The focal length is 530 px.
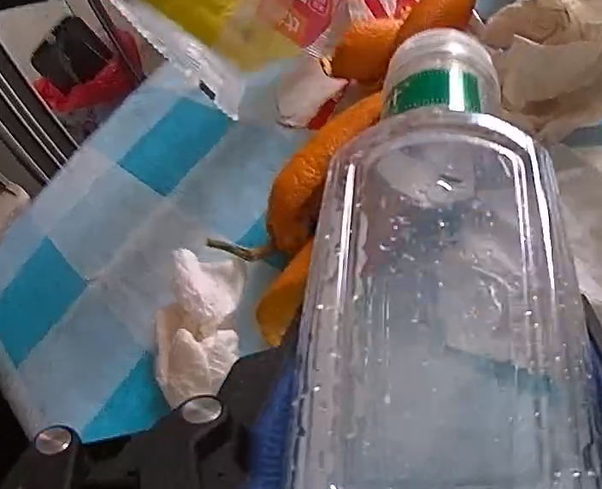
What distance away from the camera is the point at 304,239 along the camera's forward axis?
182mm

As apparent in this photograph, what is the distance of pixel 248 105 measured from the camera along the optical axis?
272mm

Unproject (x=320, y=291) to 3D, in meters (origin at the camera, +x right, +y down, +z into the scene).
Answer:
(0.004, 0.010, 0.107)

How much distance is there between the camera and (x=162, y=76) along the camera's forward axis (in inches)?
12.89

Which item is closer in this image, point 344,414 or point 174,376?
point 344,414

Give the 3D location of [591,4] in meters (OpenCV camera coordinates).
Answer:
(0.096, -0.082, 0.146)

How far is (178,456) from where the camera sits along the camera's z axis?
0.075 m

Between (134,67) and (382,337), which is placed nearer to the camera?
(382,337)

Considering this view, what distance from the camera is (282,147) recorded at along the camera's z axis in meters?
0.242

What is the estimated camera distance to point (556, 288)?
92 mm

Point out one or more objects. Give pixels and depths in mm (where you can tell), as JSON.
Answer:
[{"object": "clear plastic bottle", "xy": [437, 316]}, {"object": "small white wad", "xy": [196, 333], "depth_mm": 176}]

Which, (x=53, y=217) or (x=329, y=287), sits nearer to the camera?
(x=329, y=287)

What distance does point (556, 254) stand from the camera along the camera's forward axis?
9.6 cm

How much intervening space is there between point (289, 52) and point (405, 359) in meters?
0.182

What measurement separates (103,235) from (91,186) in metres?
0.044

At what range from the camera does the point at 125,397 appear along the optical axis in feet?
0.632

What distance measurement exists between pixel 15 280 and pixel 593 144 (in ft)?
0.951

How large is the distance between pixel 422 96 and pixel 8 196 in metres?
0.540
